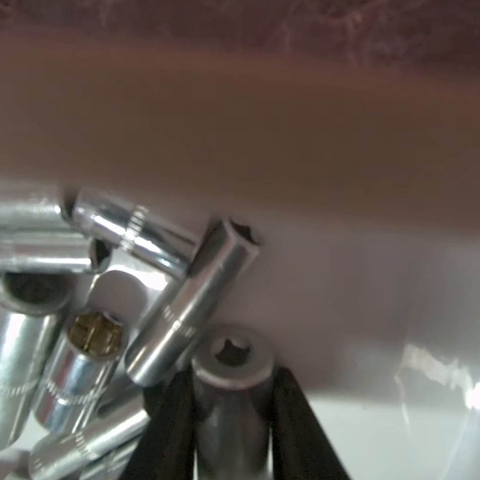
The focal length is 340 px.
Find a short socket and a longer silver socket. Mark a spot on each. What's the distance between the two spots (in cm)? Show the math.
Short socket: at (87, 352), depth ≈ 9.0 cm
Longer silver socket: at (24, 317), depth ≈ 8.0 cm
Difference in the image plane ≈ 1.6 cm
Depth difference = 9.0 - 8.0 = 1.0 cm
Total distance = √(difference in the image plane² + depth difference²) = √(1.6² + 1.0²) = 1.9 cm
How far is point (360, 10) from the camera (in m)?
0.071
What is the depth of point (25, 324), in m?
0.080
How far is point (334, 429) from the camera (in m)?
0.101
